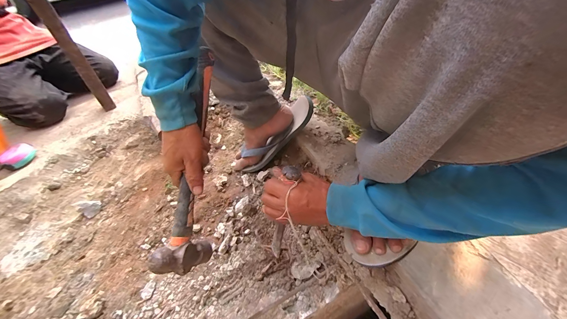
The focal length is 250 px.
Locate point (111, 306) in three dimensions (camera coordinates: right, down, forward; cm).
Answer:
(-33.5, 28.6, 49.0)

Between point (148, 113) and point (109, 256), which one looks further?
point (148, 113)

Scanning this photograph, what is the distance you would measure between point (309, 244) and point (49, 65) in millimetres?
1175

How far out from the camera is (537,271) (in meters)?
0.347

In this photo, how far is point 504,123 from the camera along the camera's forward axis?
4.81 inches

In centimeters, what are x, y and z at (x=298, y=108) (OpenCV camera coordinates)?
(3.6, -12.1, 60.6)

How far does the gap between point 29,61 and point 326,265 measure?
1241 millimetres

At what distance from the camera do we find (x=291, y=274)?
512 mm

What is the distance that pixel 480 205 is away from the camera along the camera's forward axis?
26.3 cm

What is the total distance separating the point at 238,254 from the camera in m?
0.527

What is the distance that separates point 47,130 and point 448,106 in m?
1.200

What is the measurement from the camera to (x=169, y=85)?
338 millimetres

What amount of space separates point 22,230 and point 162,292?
0.460 metres

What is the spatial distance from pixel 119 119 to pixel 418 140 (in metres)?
0.970

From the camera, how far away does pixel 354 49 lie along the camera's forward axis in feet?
0.582

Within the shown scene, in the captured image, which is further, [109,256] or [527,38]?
[109,256]

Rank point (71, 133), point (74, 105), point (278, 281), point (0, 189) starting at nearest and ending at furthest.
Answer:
point (278, 281) < point (0, 189) < point (71, 133) < point (74, 105)

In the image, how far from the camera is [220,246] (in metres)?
0.540

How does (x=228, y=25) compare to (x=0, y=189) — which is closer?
(x=228, y=25)

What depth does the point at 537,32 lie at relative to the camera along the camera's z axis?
8.7cm

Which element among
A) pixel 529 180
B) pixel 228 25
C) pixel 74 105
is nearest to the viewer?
pixel 529 180

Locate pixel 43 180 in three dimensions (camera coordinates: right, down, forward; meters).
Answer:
(-0.686, 0.061, 0.720)

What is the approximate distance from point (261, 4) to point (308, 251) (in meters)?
0.454
